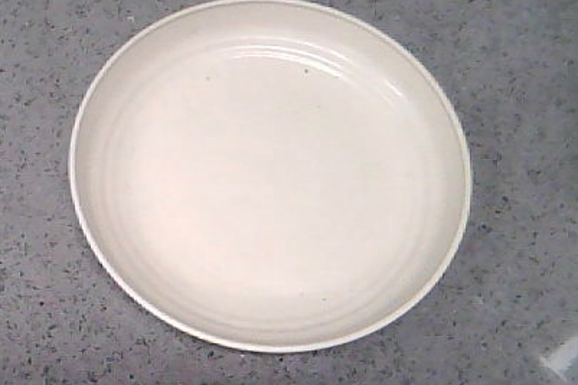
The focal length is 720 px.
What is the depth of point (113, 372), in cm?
33.5
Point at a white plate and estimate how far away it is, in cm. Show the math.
Pixel: (270, 165)
Opposite edges: (74, 126), (465, 223)
Size in the image = sqrt((465 - 74)**2 + (223 - 126)**2) = 403 px
Actual size ~ 19.3 cm
Distance from the camera = focal length * actual size / size in the image = 720 * 19.3 / 403 = 34.5 cm
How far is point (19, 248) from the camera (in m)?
0.359
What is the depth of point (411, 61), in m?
0.375
